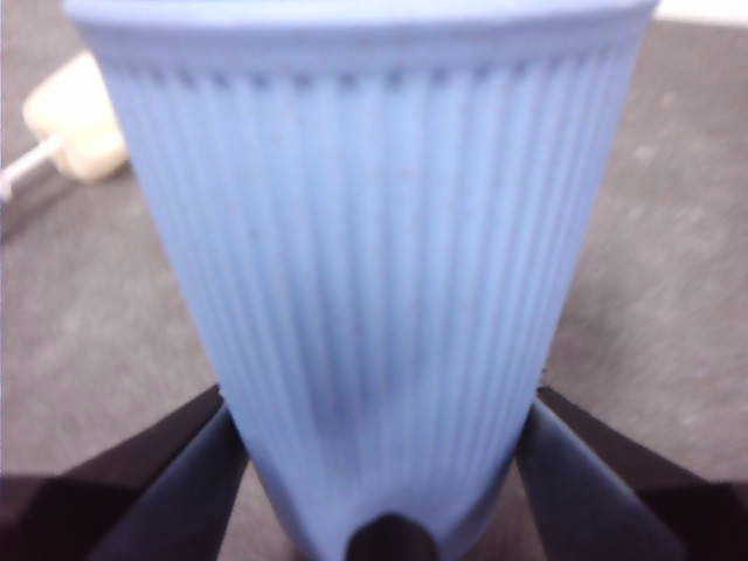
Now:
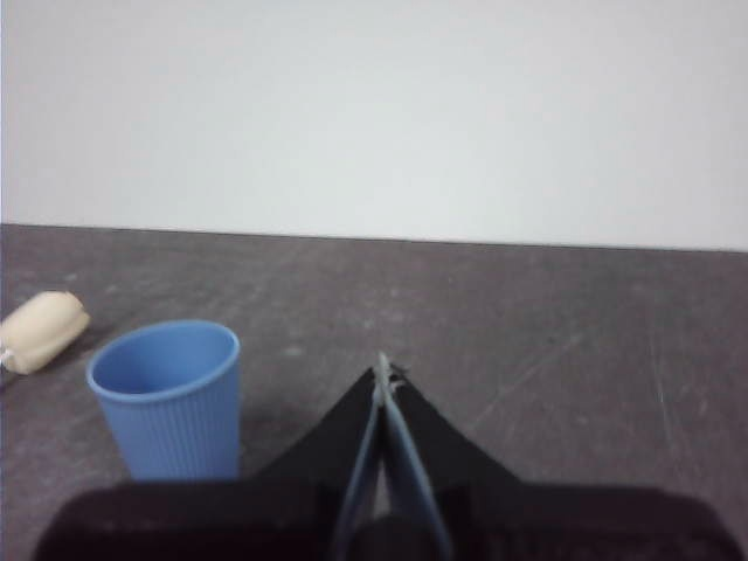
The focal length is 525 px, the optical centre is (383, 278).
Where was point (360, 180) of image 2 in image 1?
out of view
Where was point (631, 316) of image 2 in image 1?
out of view
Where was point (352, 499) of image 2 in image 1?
on the gripper
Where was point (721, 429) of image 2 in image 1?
out of view
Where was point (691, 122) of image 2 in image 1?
out of view
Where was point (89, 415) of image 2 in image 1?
hidden
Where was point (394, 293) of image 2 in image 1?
[680, 106]
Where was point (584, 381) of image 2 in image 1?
out of view
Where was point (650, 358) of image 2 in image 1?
out of view
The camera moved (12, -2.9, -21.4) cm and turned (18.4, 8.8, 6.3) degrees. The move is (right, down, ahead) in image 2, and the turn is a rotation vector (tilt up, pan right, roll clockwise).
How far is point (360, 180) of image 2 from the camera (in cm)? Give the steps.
Same point in image 1: out of view, so can't triangulate
Estimated depth ~ 75.5 cm
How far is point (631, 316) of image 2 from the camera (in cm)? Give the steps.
Same point in image 1: out of view, so can't triangulate
Estimated depth ~ 55.9 cm
